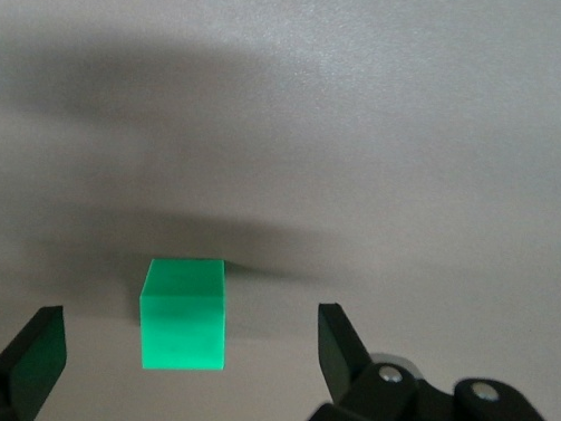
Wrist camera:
1. What is the distance between the camera and the green cube? Report lengths in cm.
The camera is 18.1 cm from the green cube.
2. Is the green cube left or right of the gripper, and by how much? Report lengths in cm.
Roughly 0.4 cm left.
3. What vertical correction in the tool frame aligns the tool tip with the green cube? Report lengths in cm.
0.1 cm up in the wrist view.
